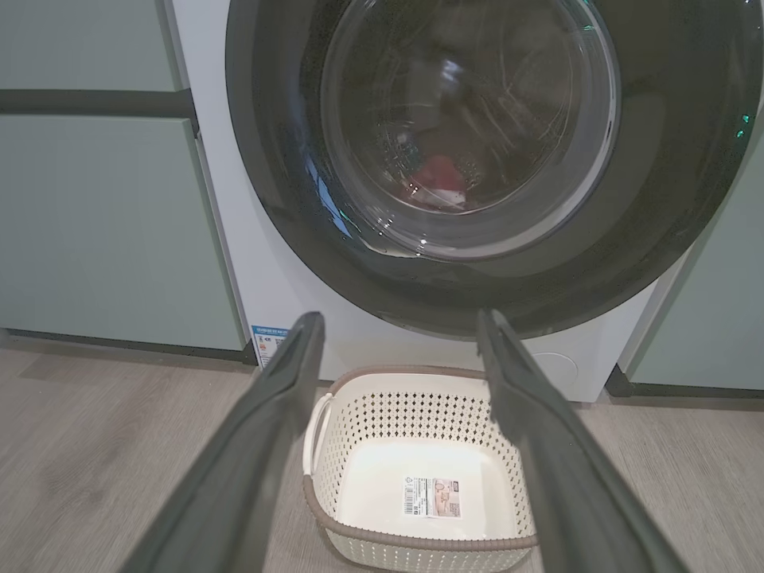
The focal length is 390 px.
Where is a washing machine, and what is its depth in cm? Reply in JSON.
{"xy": [475, 150], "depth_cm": 47.2}
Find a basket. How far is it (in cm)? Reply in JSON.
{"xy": [411, 456], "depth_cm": 61.2}
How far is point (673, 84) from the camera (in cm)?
36.0
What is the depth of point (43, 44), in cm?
41.3
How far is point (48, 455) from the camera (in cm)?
61.4
